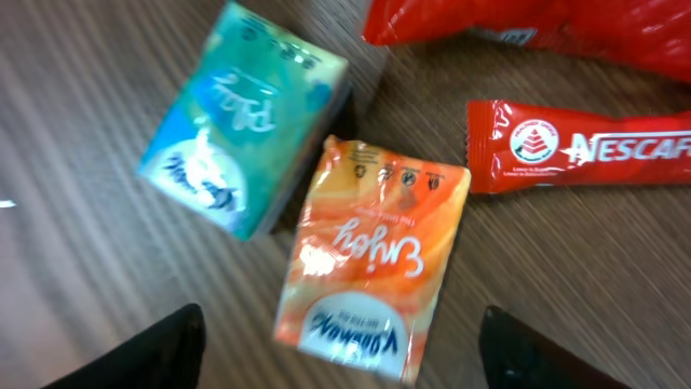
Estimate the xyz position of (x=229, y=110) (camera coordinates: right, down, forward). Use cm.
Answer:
(-3.9, -2.8, 12.0)

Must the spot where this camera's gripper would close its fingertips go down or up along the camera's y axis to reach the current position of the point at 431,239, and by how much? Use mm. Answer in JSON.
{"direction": "up", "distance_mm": 20}

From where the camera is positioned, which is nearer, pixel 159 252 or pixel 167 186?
pixel 167 186

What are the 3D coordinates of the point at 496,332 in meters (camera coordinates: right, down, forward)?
(0.038, 0.034, 0.085)

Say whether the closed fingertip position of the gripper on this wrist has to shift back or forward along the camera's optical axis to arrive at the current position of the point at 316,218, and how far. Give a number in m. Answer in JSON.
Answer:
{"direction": "forward", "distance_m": 0.024}

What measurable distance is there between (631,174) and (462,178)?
0.204 ft

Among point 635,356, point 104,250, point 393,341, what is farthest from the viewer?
point 104,250

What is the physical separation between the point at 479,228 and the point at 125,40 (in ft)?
0.573

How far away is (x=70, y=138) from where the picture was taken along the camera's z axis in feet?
0.519

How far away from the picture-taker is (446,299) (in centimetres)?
14.0

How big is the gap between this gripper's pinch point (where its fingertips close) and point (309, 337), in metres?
0.027

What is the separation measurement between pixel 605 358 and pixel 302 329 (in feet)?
0.384

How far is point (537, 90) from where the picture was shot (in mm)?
138

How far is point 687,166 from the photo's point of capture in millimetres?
118

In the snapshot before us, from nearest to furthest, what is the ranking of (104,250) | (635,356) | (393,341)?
(393,341), (635,356), (104,250)

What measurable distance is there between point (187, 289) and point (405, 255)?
98mm

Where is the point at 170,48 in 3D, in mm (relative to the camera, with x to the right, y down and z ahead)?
(-77, -65, 154)

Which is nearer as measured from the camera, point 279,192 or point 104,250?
point 279,192

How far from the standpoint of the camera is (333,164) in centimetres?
12.0

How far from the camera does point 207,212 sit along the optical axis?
0.398 ft

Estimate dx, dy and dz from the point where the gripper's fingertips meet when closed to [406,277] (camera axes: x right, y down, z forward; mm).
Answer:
(21, -8, 17)

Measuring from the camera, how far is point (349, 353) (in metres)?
0.114

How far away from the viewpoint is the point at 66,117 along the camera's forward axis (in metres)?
0.159

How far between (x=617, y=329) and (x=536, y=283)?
0.112ft

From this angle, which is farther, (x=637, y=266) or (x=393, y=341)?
(x=637, y=266)

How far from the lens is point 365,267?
0.374 ft

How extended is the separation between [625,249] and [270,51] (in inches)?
5.99
